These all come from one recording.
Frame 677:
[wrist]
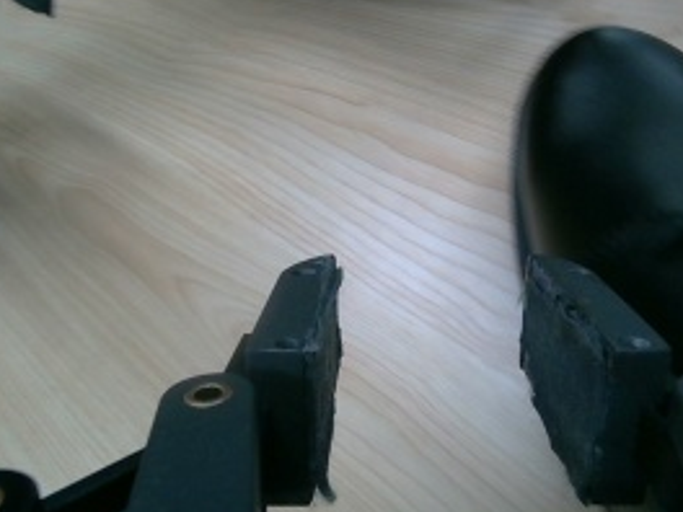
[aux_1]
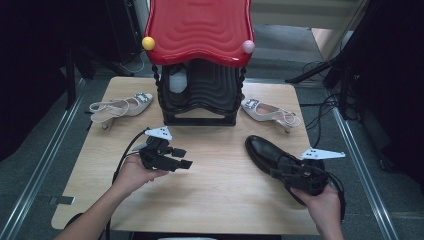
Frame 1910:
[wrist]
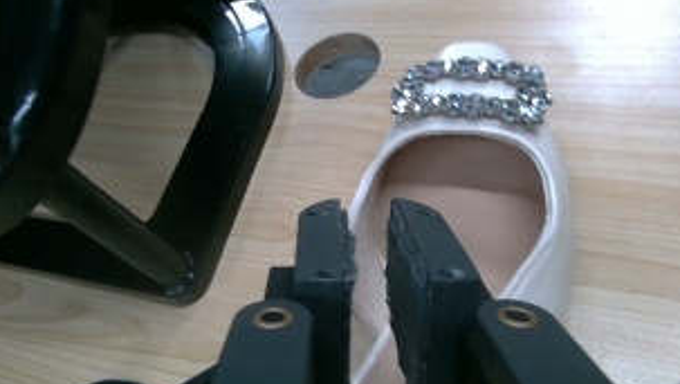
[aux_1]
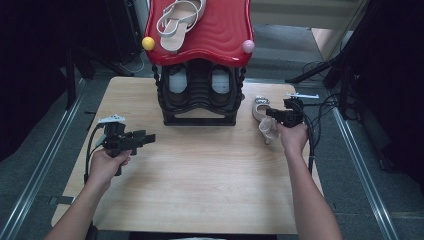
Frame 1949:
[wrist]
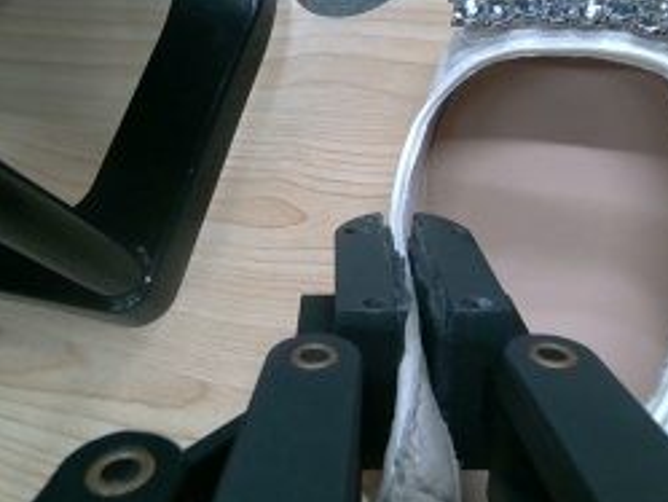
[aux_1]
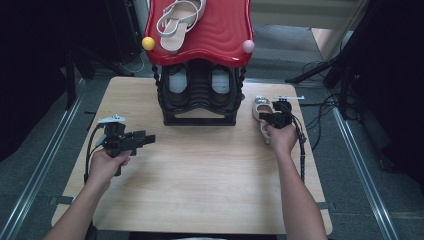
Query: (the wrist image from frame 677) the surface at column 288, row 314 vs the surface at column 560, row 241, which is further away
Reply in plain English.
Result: The farther one is the surface at column 560, row 241.
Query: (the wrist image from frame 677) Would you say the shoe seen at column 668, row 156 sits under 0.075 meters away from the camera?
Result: no
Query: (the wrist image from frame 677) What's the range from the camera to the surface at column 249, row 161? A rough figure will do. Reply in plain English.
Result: 0.31 meters.
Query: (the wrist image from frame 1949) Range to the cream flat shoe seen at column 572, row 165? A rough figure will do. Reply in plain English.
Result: I'd say 0.16 meters.
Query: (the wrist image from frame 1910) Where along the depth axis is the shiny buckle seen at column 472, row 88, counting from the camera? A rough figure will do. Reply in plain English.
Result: Roughly 0.18 meters.
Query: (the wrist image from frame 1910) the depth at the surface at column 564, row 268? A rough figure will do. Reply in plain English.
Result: About 0.17 meters from the camera.
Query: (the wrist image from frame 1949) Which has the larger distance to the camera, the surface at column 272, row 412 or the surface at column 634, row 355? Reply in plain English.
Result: The surface at column 634, row 355 is farther.
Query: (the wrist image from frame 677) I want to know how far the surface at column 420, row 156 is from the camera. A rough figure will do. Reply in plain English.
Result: About 0.27 meters from the camera.
